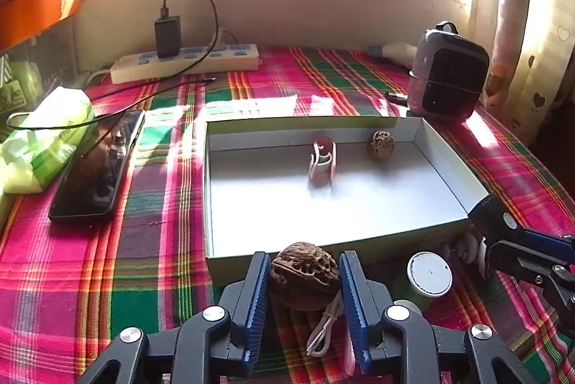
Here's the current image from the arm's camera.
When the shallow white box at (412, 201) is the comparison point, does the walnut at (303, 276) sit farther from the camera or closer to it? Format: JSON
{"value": "closer"}
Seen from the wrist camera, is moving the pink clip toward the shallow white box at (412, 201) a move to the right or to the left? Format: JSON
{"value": "right"}
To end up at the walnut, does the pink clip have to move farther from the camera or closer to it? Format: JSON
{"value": "closer"}
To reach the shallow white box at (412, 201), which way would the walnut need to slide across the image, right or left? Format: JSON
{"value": "right"}
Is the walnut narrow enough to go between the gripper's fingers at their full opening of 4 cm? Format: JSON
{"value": true}
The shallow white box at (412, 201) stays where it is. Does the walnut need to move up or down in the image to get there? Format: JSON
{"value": "up"}
